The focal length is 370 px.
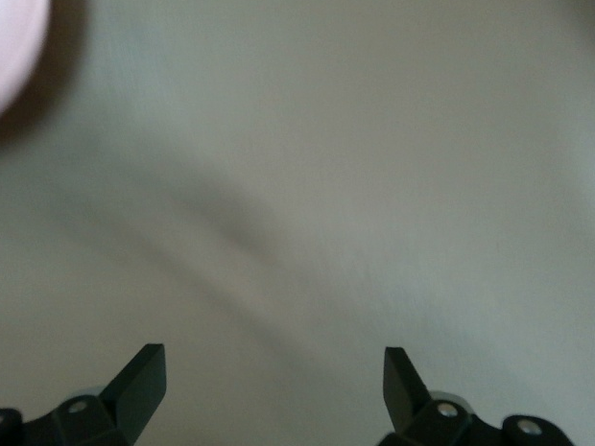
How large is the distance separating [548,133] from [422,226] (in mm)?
113

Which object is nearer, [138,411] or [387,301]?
[138,411]

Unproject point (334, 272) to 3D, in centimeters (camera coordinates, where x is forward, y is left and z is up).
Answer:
(25.9, -2.6, -3.5)

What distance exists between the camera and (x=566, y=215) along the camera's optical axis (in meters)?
0.273

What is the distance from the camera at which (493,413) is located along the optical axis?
28.8 cm

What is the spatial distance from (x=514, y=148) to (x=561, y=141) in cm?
3.7

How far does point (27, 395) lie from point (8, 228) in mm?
113

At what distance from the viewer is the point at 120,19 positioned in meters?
0.223

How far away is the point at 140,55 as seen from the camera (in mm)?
227

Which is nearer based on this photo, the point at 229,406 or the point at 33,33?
the point at 33,33

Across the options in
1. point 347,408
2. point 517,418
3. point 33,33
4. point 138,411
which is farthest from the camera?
point 347,408

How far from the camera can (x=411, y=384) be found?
119 millimetres

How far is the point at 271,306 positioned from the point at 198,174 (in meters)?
0.102

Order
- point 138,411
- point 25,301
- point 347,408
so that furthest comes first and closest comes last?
point 347,408 > point 25,301 > point 138,411

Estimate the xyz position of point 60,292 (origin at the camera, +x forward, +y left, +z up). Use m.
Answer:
(0.241, 0.154, -0.045)

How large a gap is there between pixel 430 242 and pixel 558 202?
0.333ft

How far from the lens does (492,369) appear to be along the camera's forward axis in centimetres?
28.3

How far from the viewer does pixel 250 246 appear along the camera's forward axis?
0.822 feet

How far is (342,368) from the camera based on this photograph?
269mm

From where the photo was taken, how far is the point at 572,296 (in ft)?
0.927

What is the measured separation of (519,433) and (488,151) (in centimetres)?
21.2

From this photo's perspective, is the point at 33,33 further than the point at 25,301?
No

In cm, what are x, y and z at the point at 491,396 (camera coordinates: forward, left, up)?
(28.6, -15.2, -13.6)
